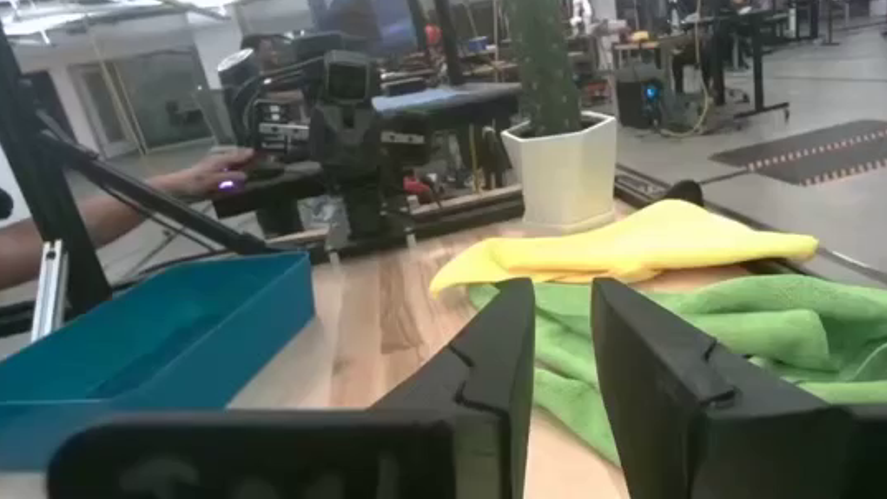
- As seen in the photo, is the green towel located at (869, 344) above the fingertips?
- No
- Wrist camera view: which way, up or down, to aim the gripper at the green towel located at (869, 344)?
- Down
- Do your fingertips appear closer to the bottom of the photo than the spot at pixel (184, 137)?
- Yes
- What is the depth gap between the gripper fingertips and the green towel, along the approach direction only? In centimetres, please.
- 19.2 cm
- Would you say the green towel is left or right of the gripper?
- Right
